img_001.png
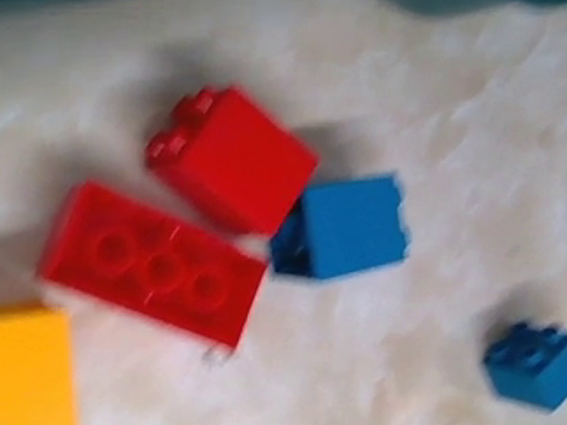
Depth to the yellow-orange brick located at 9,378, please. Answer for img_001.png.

17.8 centimetres

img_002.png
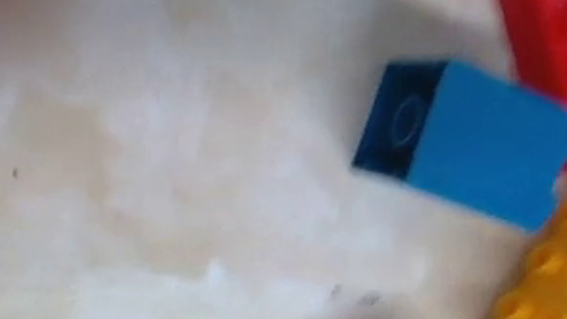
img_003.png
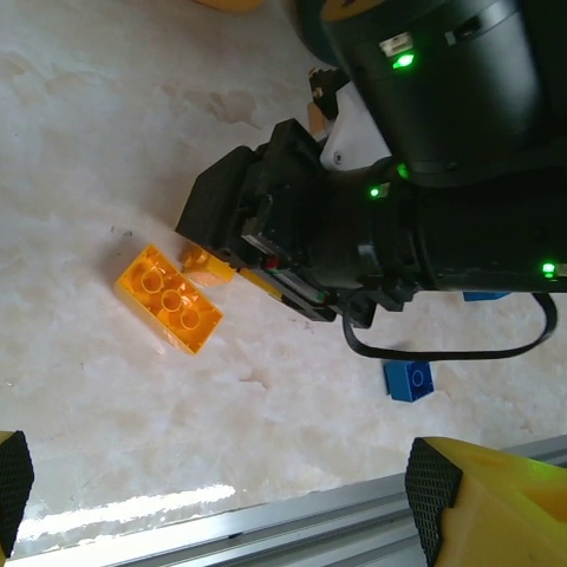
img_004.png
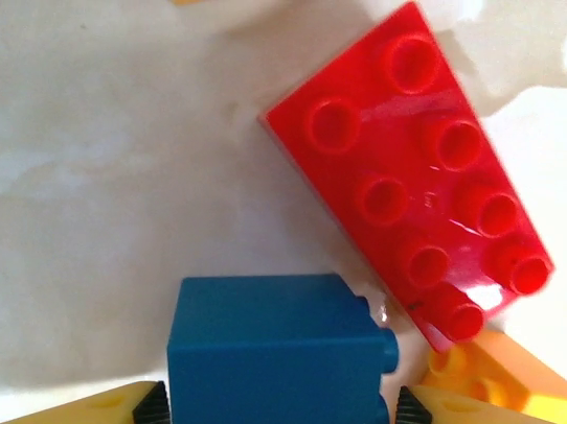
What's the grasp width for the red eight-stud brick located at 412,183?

3.0 centimetres

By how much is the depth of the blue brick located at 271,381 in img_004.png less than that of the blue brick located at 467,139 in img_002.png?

10.5 centimetres

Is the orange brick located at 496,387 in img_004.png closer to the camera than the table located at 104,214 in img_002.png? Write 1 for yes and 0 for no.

1

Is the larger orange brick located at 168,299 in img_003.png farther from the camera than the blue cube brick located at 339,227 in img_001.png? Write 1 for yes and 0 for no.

1

